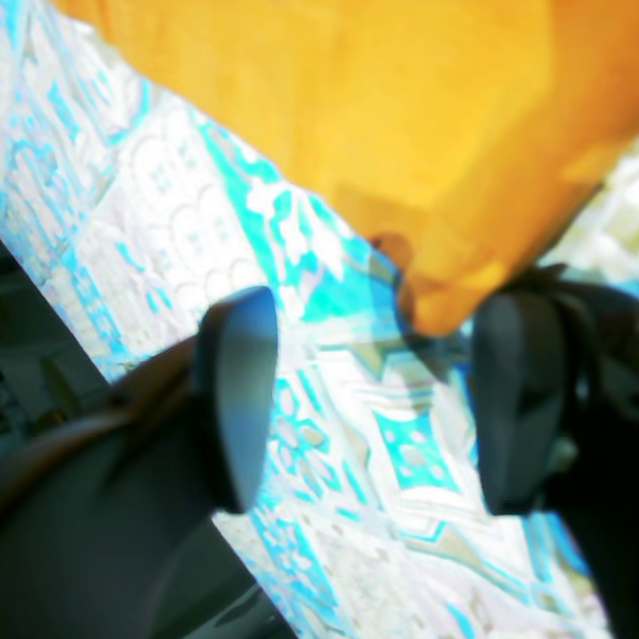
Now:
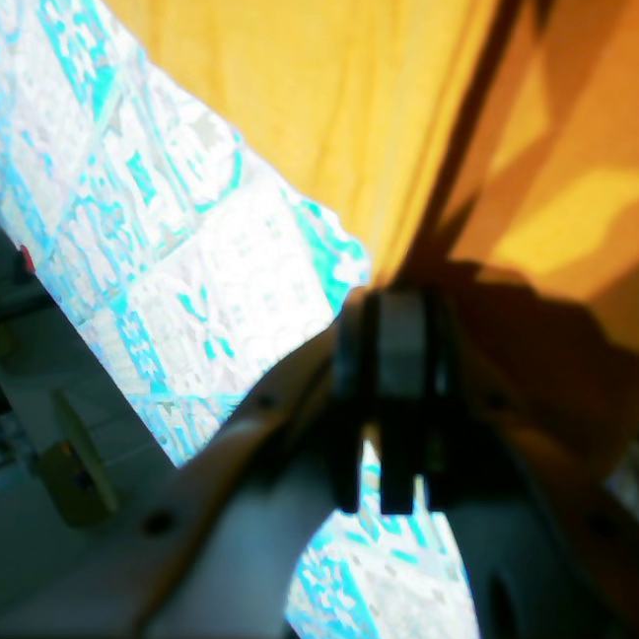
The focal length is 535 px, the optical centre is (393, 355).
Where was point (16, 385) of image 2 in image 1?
[6, 354]
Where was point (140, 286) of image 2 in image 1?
[84, 238]
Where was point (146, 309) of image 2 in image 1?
[93, 263]
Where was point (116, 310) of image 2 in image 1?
[69, 266]
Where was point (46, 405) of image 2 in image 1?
[37, 374]
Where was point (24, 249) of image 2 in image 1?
out of view
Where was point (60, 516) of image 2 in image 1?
hidden
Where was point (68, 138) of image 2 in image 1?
out of view
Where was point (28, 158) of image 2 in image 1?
out of view
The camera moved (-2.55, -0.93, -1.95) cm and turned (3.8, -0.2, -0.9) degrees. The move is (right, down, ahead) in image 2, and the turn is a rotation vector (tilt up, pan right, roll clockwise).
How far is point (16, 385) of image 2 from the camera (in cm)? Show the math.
Match in image 1: (6, 354)
Lens distortion: small
Without the rotation = (6, 354) rotated by (-3.8, 0.2, 0.9) degrees = (8, 383)
Shift in x = 8 - 16 = -8 px, too small to triangulate
Depth ~ 249.8 cm
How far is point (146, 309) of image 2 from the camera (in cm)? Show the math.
Match in image 1: (93, 263)
Lens distortion: small
Without the rotation = (93, 263) rotated by (-3.8, 0.2, 0.9) degrees = (99, 295)
Shift in x = 99 - 146 = -47 px
Pixels from centre = 99 - 393 = -294 px
Depth = (focal length * move right - pixels from centre * move ahead) / shift = (535 * (-2.55) - (-294) * (-1.95)) / (-47) = (-1364.25 - 573.3) / (-47) = -1937.55 / (-47) = 41.2 cm
